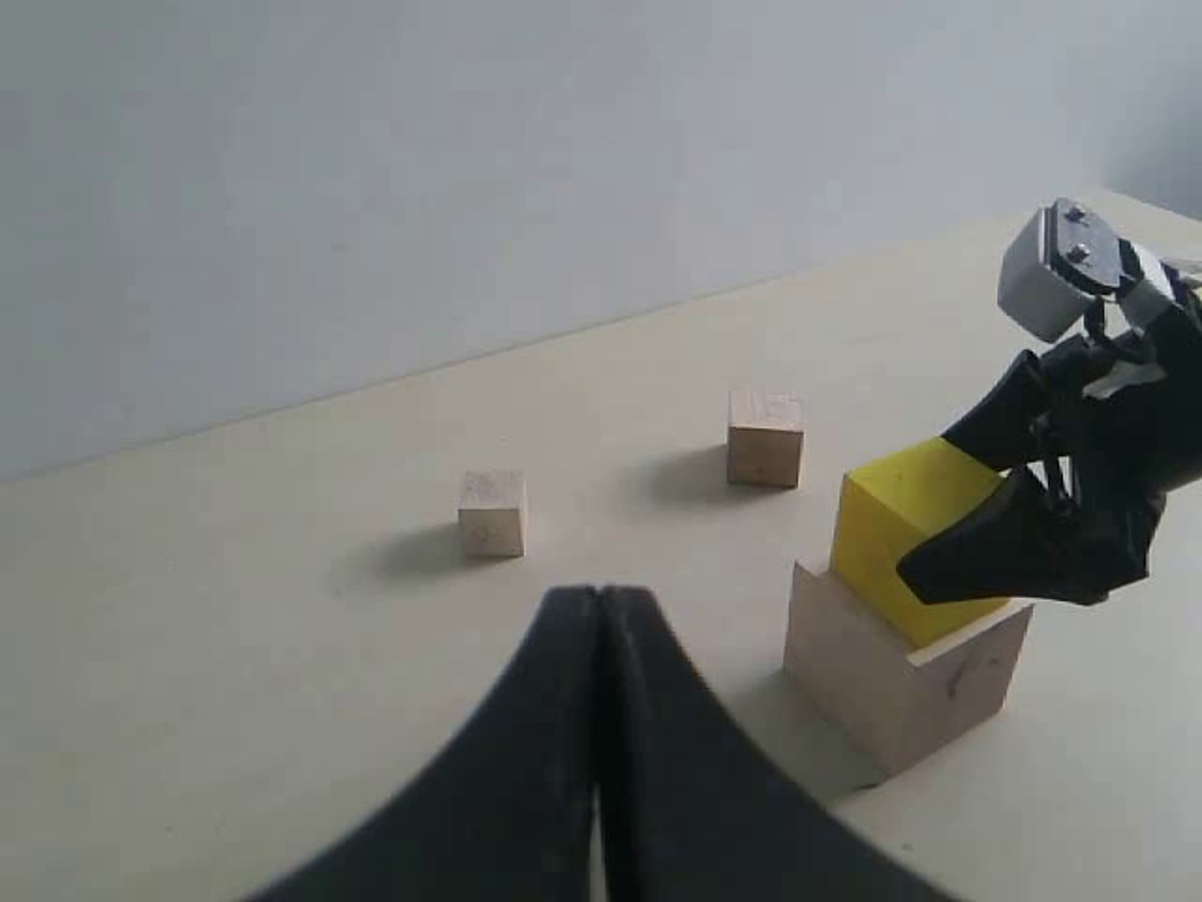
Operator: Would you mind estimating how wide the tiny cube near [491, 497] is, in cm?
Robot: Close to 4.2 cm.
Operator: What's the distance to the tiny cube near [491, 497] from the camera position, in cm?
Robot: Roughly 57.8 cm from the viewpoint.
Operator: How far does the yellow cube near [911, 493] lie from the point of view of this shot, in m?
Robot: It's 0.412 m away.
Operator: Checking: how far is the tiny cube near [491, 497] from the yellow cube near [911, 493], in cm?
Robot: It's about 26.6 cm.
